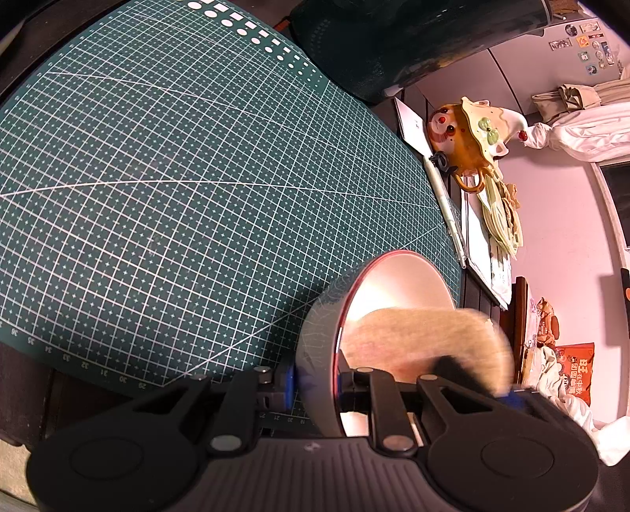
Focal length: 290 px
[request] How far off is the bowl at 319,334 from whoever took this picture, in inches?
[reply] It's roughly 4.8 in from the lens.
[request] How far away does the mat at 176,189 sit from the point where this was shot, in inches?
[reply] Roughly 5.4 in from the viewpoint.
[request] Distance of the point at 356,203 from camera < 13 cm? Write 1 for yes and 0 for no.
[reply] 0
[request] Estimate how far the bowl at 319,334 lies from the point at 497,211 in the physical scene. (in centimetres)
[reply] Close to 44.0 cm.
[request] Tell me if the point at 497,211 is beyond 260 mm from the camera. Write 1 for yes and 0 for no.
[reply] 1
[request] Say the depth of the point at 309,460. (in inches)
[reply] Looks like 2.1 in.
